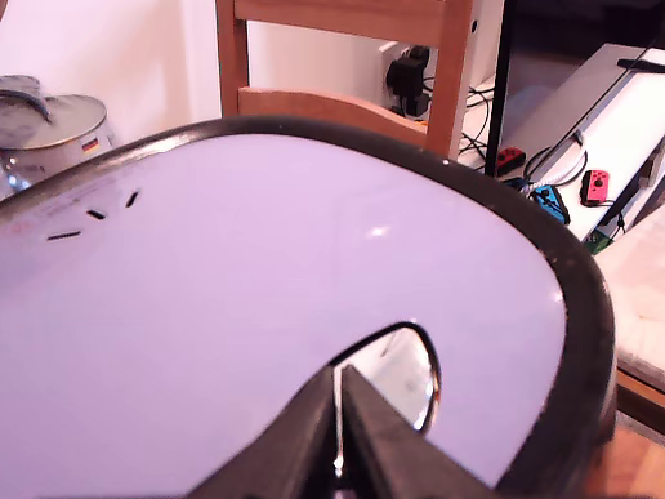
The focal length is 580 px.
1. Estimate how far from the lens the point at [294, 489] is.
The depth is 8.2 centimeters.
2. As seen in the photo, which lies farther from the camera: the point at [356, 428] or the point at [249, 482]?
I'd go with the point at [356, 428].
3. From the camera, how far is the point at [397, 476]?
That's 8.4 centimeters.
